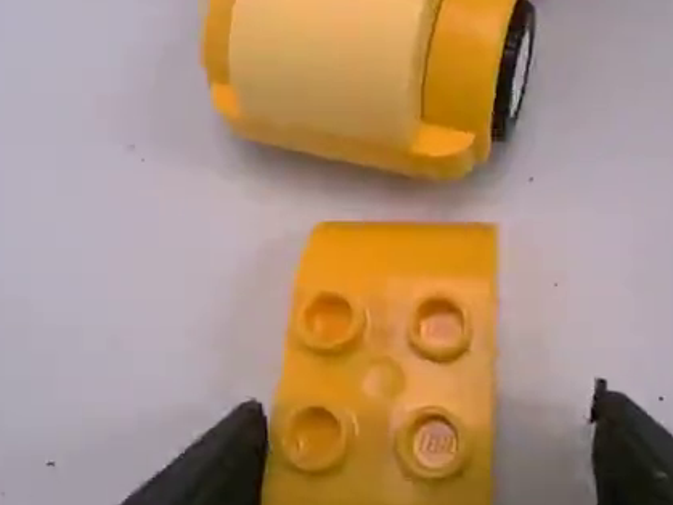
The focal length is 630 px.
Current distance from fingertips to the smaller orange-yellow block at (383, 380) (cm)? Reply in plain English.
Straight-line range from the fingertips to the smaller orange-yellow block at (383, 380): 1.3 cm.
